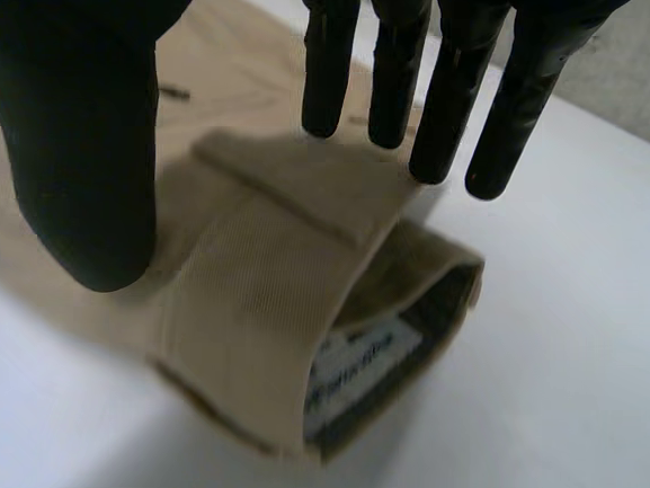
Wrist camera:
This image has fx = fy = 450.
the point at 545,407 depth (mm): 183
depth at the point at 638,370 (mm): 213
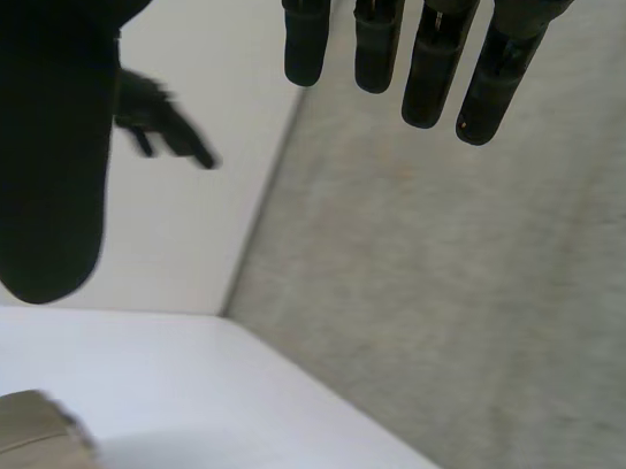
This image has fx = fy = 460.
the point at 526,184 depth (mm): 676
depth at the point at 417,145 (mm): 799
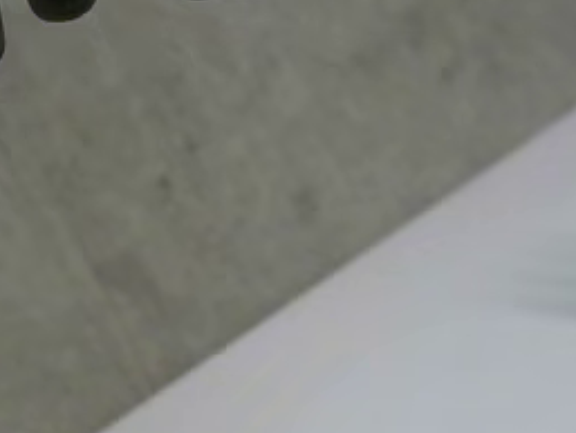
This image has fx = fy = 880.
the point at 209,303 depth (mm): 764
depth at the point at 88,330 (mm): 709
